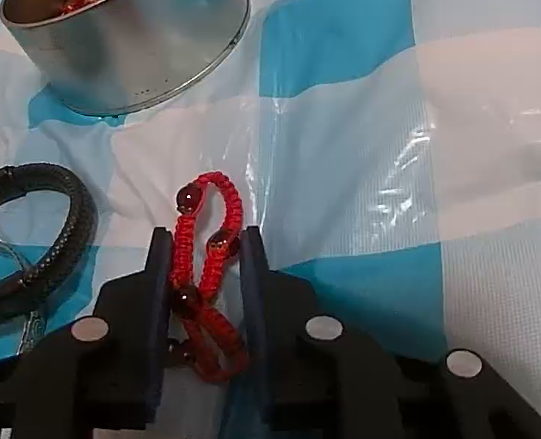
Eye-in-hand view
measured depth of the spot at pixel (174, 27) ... 144 mm
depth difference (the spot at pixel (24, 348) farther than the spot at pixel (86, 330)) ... 42 mm
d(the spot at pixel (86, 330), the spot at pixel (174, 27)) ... 110 mm
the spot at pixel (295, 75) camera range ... 138 mm
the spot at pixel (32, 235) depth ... 145 mm
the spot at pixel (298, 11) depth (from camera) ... 150 mm
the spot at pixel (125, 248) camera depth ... 131 mm
